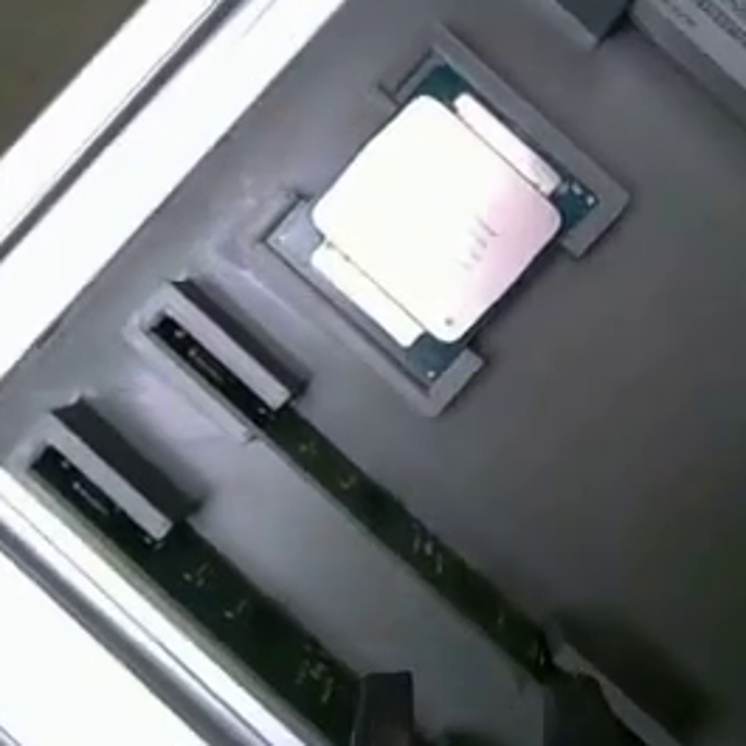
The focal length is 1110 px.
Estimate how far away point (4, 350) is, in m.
0.26
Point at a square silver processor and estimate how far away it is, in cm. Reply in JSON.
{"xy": [432, 212], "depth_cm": 23.4}
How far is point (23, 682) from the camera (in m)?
0.26
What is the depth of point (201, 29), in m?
0.26
